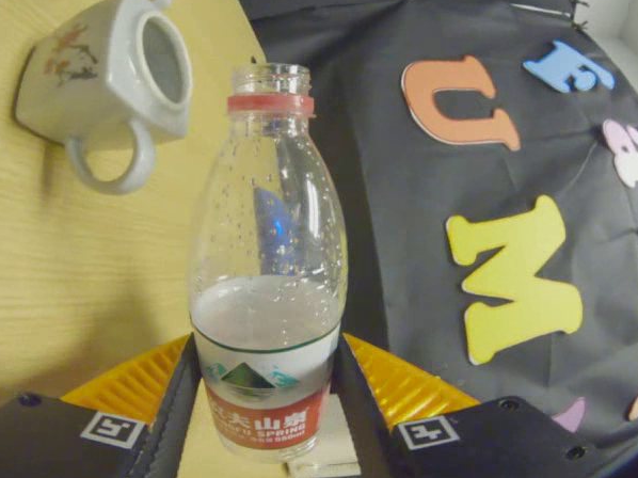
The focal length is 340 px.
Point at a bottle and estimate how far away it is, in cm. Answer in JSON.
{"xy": [267, 253], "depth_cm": 10.6}
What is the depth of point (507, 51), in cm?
89.2
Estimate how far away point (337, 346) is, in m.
0.128
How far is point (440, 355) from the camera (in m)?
0.548
